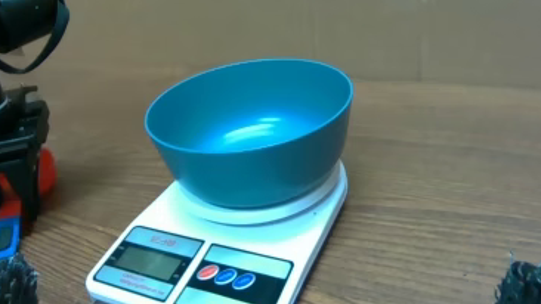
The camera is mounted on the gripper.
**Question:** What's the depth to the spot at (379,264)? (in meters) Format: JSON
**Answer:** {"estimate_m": 0.356}

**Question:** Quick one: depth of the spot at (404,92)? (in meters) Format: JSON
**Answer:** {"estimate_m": 0.601}

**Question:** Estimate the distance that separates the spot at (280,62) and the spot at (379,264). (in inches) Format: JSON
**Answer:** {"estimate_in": 7.9}

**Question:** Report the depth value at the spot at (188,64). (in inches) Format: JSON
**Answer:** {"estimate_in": 31.3}

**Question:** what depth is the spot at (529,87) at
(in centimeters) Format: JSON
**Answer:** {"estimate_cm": 56.7}

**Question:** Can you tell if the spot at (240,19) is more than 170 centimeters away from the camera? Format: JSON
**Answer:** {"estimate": false}

